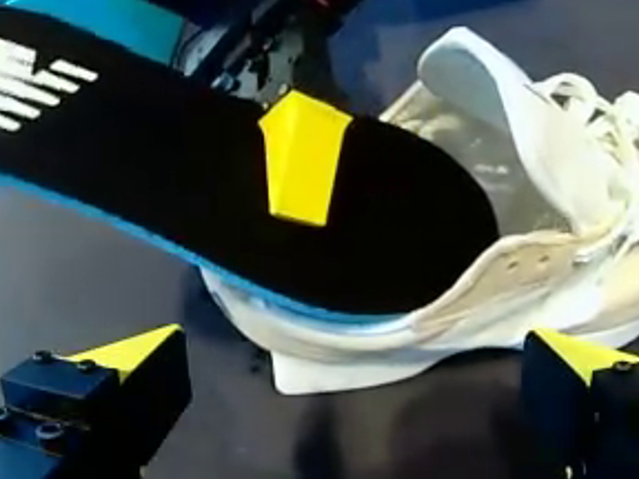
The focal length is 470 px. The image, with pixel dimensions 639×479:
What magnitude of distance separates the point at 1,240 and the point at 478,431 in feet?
1.37

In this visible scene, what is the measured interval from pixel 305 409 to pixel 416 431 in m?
0.06

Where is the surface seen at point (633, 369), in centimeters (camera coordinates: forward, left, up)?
(7.4, -5.9, -2.8)

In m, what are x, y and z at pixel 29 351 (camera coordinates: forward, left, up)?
(0.304, 0.220, -0.094)

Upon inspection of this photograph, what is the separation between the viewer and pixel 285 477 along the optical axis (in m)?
0.23

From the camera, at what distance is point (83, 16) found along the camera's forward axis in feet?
1.14

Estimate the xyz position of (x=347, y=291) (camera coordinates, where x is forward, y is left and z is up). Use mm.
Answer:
(154, -9, -17)

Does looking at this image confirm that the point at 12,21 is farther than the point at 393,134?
No

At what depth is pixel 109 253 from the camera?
0.33 metres

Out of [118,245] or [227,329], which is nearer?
[227,329]

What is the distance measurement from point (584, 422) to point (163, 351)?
0.09 meters

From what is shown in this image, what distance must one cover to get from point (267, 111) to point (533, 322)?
0.447 ft

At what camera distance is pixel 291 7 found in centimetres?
17.2

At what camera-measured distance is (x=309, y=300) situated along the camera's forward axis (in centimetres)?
14.6

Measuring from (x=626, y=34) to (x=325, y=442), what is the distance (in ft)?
1.24

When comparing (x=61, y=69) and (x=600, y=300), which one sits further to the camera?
(x=600, y=300)

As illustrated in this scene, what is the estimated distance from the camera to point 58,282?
1.077ft

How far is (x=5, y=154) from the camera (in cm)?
9.9

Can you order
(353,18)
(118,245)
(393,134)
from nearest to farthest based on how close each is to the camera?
(393,134) < (118,245) < (353,18)

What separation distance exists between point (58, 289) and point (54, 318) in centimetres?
2.4

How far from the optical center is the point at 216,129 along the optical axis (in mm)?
142

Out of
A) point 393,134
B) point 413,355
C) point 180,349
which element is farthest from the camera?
point 413,355

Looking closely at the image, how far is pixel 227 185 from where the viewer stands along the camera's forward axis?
139 millimetres
